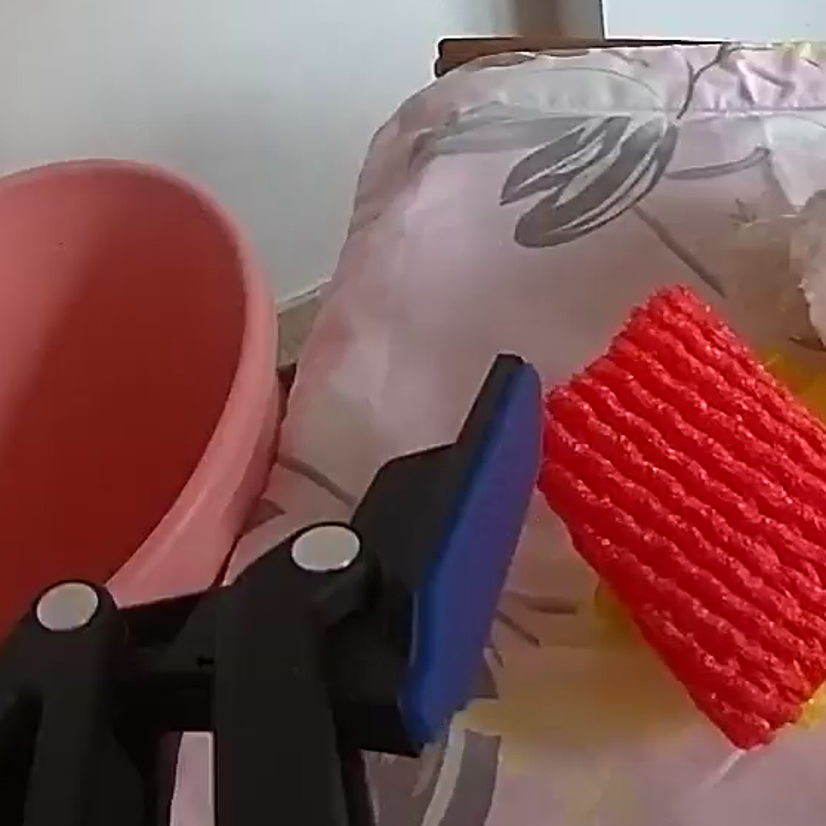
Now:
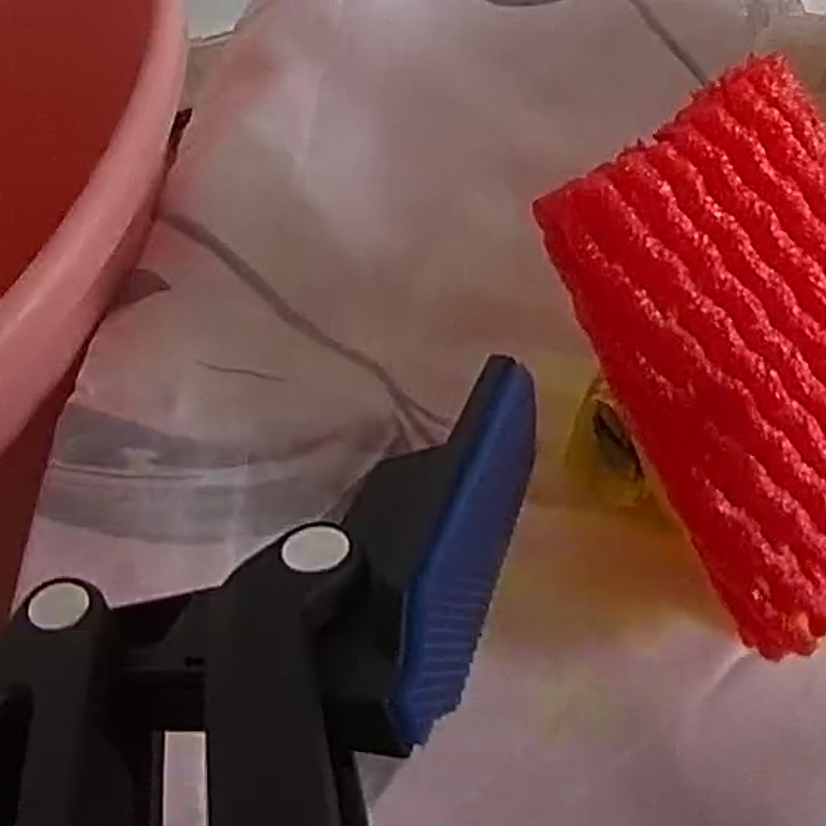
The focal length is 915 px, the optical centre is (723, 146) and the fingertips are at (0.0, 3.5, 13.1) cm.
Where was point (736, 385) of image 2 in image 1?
[664, 541]
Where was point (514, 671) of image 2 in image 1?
[557, 772]
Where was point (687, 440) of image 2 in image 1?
[637, 584]
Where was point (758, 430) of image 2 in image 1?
[688, 572]
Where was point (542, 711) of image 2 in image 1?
[579, 804]
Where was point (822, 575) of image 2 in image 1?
[766, 679]
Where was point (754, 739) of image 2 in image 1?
[754, 818]
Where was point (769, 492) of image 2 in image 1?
[705, 618]
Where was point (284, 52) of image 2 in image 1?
[357, 321]
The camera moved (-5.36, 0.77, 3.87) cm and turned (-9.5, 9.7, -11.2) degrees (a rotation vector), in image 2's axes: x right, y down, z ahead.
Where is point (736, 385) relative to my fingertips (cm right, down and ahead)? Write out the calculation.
Match in image 1: (664, 541)
Lens distortion: large, but it mostly cancels out here
Without the rotation = (664, 541) rotated by (9.5, -9.7, 11.2) degrees = (453, 348)
Parallax in x = 453 - 736 = -283 px
Pixels from centre = 453 - 723 = -270 px
Depth = (focal length * move right - pixels from centre * move ahead) / parallax = (915 * (-5.36) - (-270) * 3.87) / (-283) = (-4904.4 - (-1044.9)) / (-283) = -3859.5 / (-283) = 13.6 cm
Right of the camera = (x - centre x) * depth / focal length = (736 - 723) * 13.6 / 915 = 0.2 cm
Down from the camera = (y - centre y) * depth / focal length = (385 - 146) * 13.6 / 915 = 3.6 cm
From the fingertips = (right, down, depth) - fingertips = (0.2, 3.6, 13.6) - (0.0, 3.5, 13.1) = (0.2, 0.1, 0.5) cm
Is that point where the fingertips would close? yes
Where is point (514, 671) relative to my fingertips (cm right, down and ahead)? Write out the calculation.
Match in image 1: (557, 772)
Lens distortion: too large to triangulate
Depth ≈ 13.9 cm
Right of the camera ≈ -3.7 cm
Down from the camera ≈ 9.3 cm
From the fingertips = (right, down, depth) - fingertips = (-3.7, 9.3, 13.9) - (0.0, 3.5, 13.1) = (-3.7, 5.8, 0.8) cm
Is that point where the fingertips would close? no
